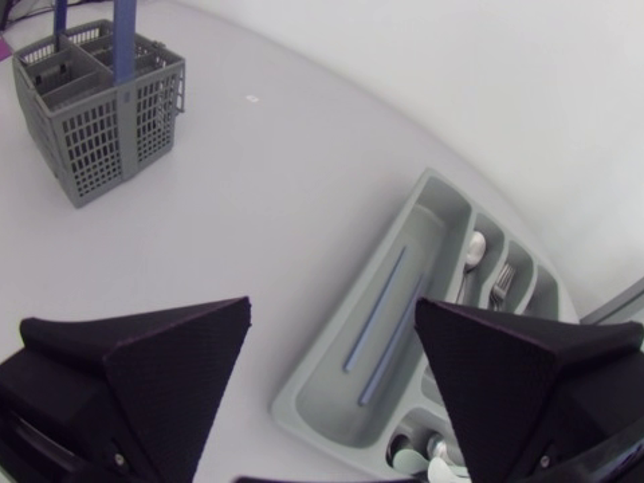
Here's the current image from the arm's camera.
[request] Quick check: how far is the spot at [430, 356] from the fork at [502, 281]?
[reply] Around 14 in, point to point.
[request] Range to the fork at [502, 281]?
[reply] 15 in, roughly.
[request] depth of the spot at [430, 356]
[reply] 4 in or so.
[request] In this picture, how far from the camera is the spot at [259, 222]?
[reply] About 12 in from the camera.
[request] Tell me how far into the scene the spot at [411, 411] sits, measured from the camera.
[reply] Approximately 9 in.
